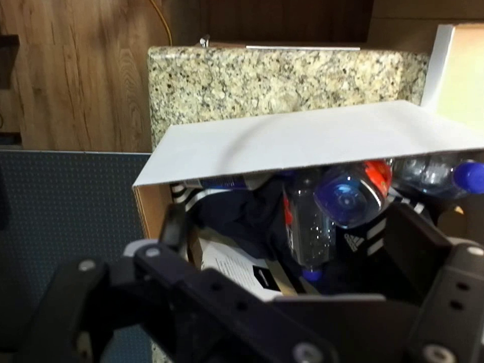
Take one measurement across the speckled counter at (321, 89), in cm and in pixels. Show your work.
True size ≈ 44.7 cm
Opposite edges: (149, 98), (423, 85)
Size in the image = √((423 - 149)² + (98 - 85)²) = 274 px
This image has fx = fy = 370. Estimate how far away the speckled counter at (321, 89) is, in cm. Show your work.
Distance = focal length × true size / size in the image = 370 × 44.7 / 274 = 60.4 cm
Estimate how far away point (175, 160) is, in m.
0.449
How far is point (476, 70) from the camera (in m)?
0.578
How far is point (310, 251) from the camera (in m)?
0.516
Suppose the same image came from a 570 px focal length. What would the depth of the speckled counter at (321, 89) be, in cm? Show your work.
Distance = focal length × true size / size in the image = 570 × 44.7 / 274 = 93.0 cm
